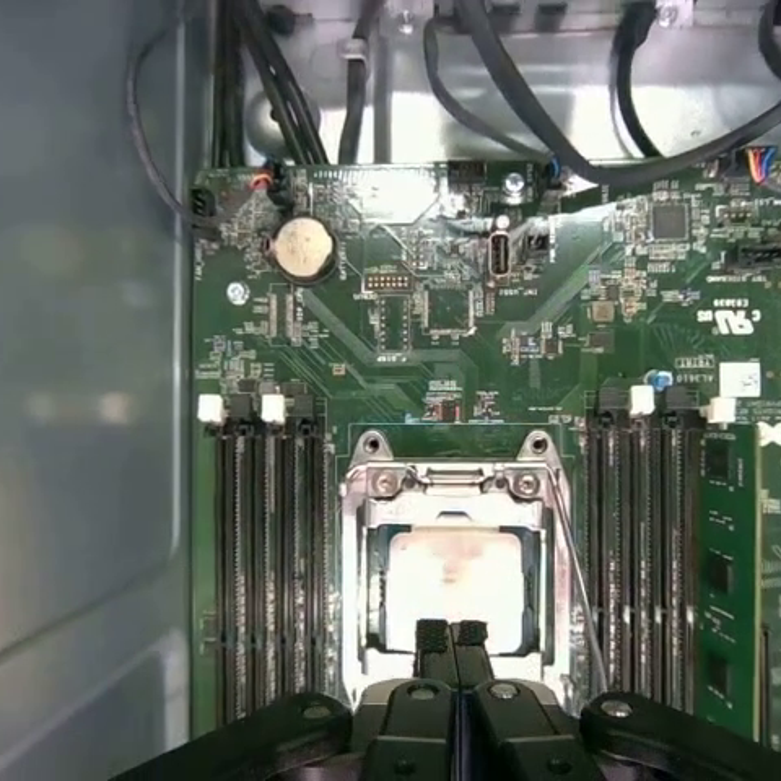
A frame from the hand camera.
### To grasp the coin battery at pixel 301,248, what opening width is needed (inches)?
0.8 inches wide.

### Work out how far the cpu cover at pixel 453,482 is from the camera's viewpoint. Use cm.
Somewhere near 21.0 centimetres.

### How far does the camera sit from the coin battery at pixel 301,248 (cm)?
About 21.5 centimetres.

